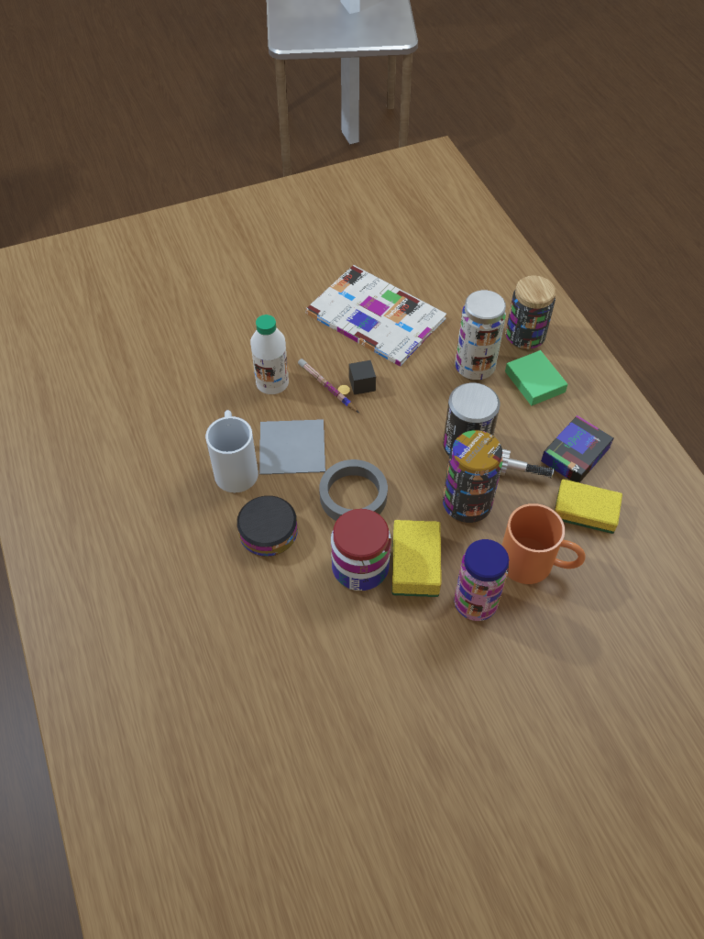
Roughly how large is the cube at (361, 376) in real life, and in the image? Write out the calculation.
Physical size ≈ 4.8 cm
Edges: (359, 362), (365, 392)
Apparent size = √((365 - 359)² + (392 - 362)²) = 31 px
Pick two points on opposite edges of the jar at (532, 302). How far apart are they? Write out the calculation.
Physical size ≈ 11.7 cm
Edges: (521, 346), (539, 276)
Apparent size = √((539 - 521)² + (346 - 276)²) = 72 px
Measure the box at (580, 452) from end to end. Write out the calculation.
Physical size ≈ 7.0 cm
Edges: (560, 434), (594, 464)
Apparent size = √((594 - 560)² + (464 - 434)²) = 45 px
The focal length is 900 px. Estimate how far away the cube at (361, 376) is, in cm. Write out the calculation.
Distance from the camera = focal length · physical size / apparent size = 900 · 4.8 / 31 = 139.4 cm
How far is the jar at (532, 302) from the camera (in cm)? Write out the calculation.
Distance from the camera = focal length · physical size / apparent size = 900 · 11.7 / 72 = 146.2 cm
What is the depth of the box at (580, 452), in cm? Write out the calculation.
Distance from the camera = focal length · physical size / apparent size = 900 · 7.0 / 45 = 140.0 cm
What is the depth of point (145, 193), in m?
2.97
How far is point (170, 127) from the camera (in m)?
3.17
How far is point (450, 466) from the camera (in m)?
1.24
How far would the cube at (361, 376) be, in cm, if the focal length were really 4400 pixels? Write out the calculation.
Distance from the camera = focal length · physical size / apparent size = 4400 · 4.8 / 31 = 681.3 cm
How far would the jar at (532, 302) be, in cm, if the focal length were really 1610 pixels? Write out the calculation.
Distance from the camera = focal length · physical size / apparent size = 1610 · 11.7 / 72 = 261.6 cm
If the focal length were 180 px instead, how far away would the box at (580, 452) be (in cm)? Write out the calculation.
Distance from the camera = focal length · physical size / apparent size = 180 · 7.0 / 45 = 28.0 cm
